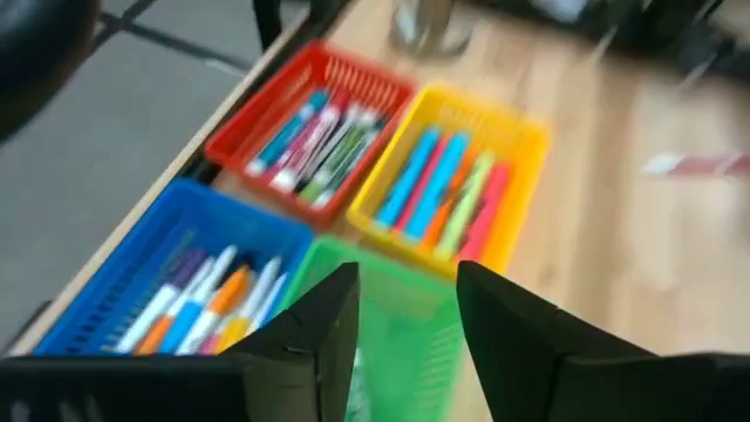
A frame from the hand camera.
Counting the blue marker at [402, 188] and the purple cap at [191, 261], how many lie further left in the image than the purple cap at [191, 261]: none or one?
none
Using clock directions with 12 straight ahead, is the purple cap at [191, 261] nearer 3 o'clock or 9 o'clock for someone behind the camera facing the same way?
9 o'clock
